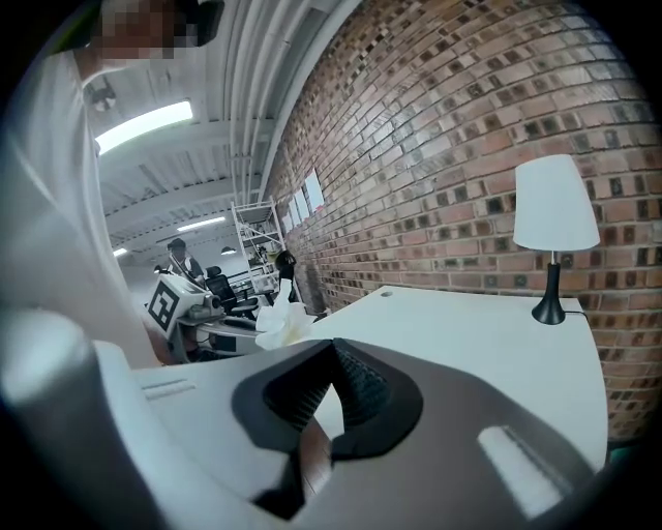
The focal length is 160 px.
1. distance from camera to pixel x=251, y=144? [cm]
165.7
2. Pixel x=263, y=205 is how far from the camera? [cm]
223.5
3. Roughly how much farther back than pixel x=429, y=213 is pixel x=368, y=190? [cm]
21.6
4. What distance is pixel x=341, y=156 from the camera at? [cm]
81.7
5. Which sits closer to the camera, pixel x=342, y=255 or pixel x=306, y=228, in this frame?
pixel x=342, y=255
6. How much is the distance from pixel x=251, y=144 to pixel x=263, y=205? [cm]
90.3
